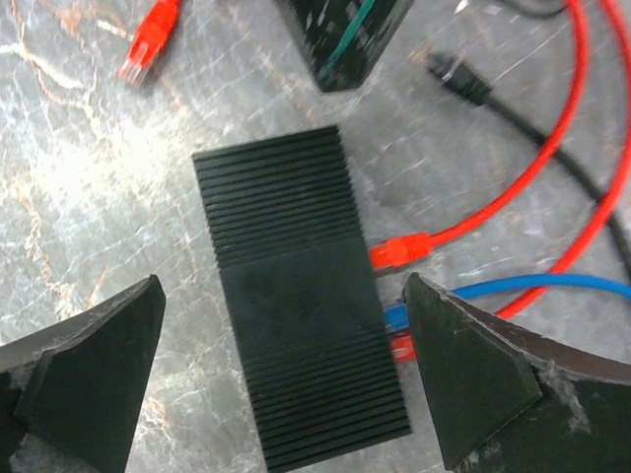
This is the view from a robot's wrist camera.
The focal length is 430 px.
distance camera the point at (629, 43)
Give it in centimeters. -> The camera is 24.2 cm from the point at (629, 43).
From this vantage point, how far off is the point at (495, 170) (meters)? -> Maybe 0.229 m.
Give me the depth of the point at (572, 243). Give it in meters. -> About 0.234 m.
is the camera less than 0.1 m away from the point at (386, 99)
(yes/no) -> No
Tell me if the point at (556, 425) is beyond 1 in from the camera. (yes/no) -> Yes
